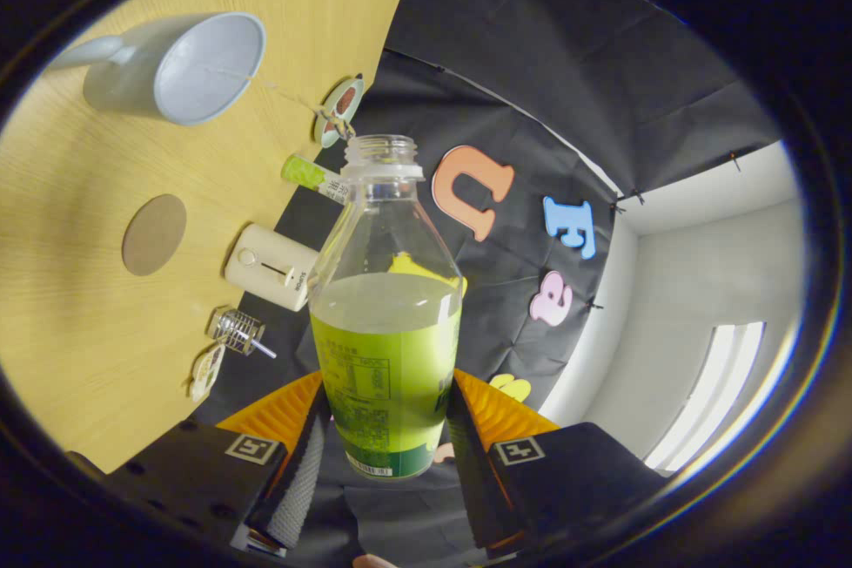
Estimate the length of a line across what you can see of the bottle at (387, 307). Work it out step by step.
Physical size ≈ 5.5 cm
Edge pixels: (309, 307), (460, 307)
Apparent size = 460 − 309 = 151 px
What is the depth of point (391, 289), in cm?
9.1
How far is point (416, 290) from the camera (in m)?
0.09
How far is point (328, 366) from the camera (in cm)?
9.9
